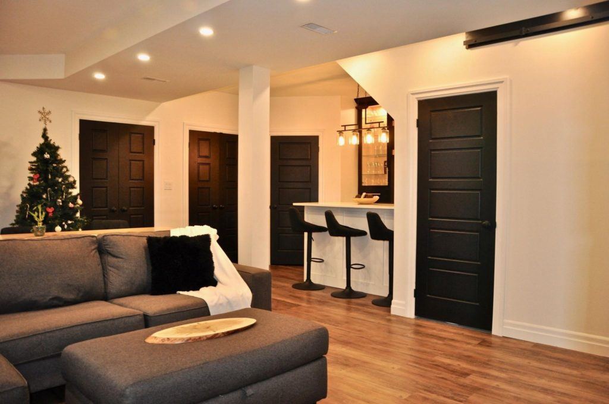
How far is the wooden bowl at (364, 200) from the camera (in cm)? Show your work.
Endpoints: (353, 200), (379, 198)
Real size ≈ 32.3 cm
Size in pixels = √((379 - 353)² + (200 - 198)²) = 26 px
Focal length ≈ 470 px
Depth = focal length · real size / size in pixels = 470 · 32.3 / 26 = 583.9 cm
